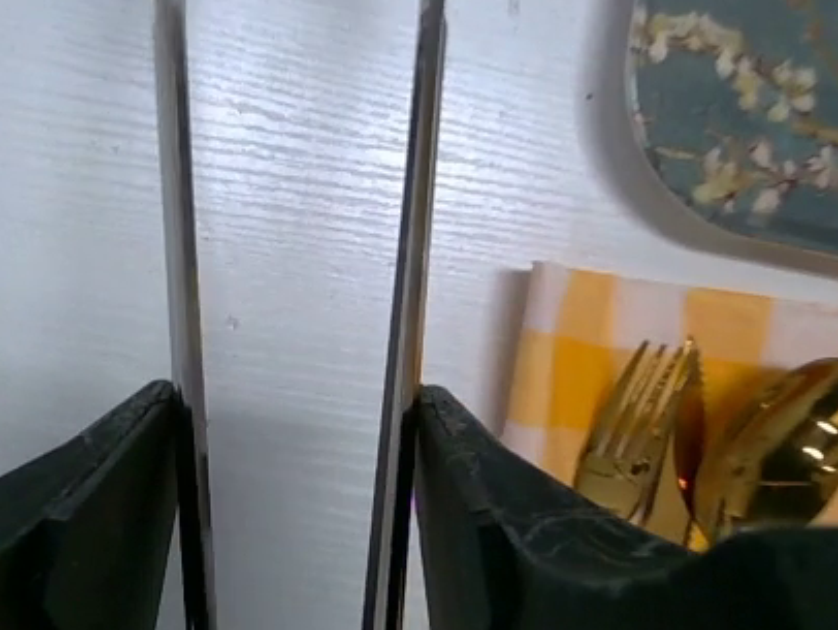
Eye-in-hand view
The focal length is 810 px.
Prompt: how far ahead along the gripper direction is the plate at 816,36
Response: ~142 millimeters

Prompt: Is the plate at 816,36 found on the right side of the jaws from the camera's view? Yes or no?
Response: yes

